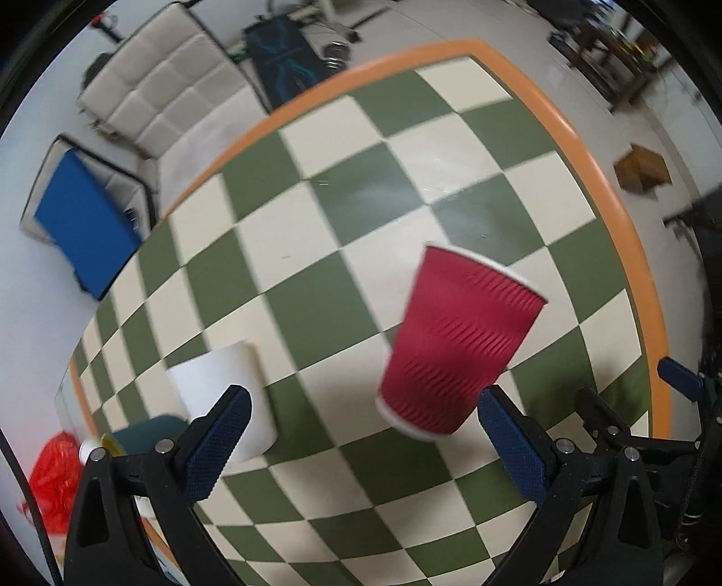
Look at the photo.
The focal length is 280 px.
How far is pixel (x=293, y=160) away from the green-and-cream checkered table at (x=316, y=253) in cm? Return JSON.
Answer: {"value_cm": 10.3}
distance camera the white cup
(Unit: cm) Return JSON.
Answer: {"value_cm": 18.4}
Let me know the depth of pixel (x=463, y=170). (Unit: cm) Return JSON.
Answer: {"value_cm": 21.5}
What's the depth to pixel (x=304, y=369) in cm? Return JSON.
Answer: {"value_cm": 23.4}
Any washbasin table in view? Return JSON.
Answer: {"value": false}
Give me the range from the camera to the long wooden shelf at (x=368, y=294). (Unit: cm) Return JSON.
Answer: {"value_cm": null}
